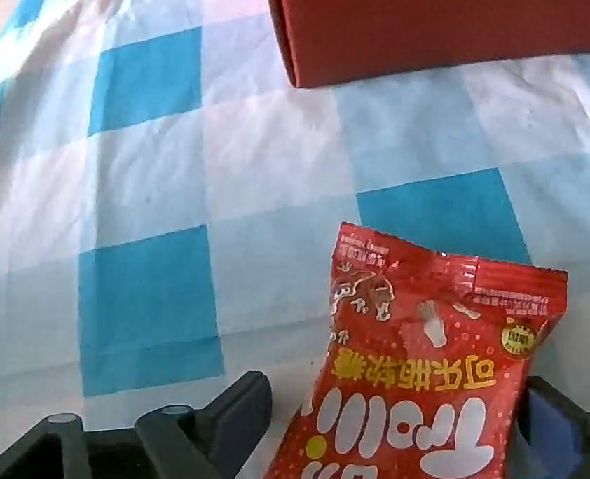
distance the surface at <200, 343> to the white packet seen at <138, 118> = White packet not found.
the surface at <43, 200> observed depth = 20.8 cm.
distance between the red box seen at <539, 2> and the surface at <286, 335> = 15.9 cm.
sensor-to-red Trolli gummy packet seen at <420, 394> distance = 13.5 cm.
